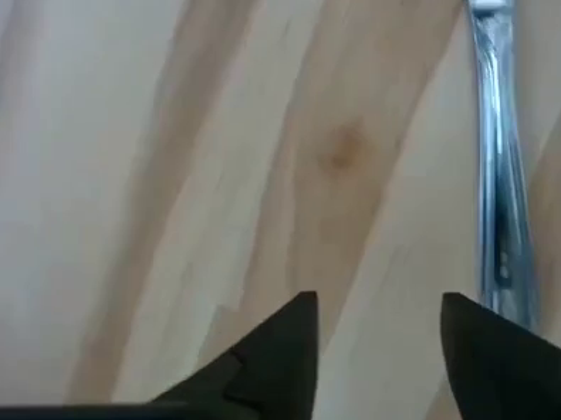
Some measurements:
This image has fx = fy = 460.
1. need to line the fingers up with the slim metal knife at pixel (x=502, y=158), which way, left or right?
Right.
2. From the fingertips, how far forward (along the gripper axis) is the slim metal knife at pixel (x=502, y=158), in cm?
Around 5.8 cm.
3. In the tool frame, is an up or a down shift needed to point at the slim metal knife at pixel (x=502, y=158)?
Up.
